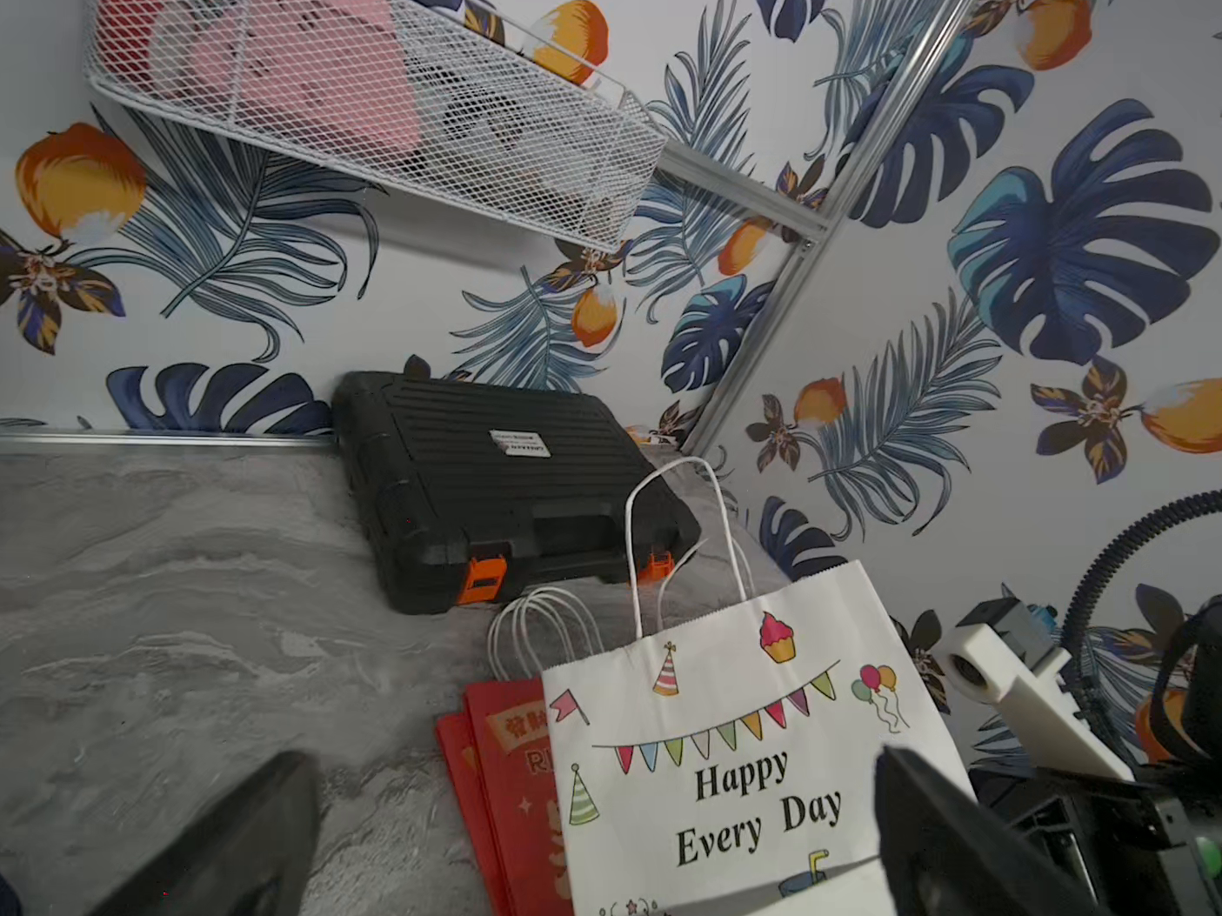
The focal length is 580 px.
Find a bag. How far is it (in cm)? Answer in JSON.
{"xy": [719, 731], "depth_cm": 30.3}
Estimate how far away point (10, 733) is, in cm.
33.3
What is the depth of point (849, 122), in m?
0.806
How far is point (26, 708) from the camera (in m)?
0.345
